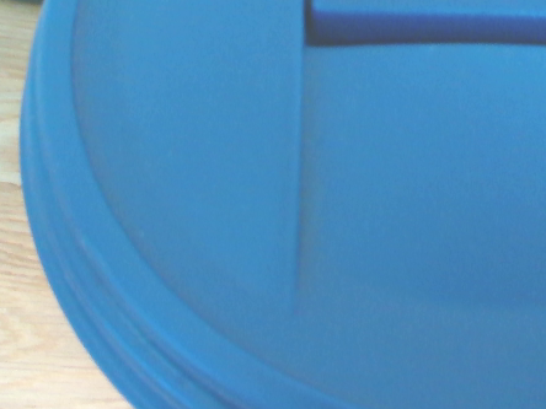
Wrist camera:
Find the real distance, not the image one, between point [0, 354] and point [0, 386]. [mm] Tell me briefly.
13 millimeters
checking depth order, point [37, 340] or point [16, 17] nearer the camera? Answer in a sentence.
Point [37, 340] is closer.
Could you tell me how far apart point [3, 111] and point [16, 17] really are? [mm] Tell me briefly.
Around 54 millimeters.
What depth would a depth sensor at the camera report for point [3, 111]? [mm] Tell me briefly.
Somewhere near 352 millimeters.
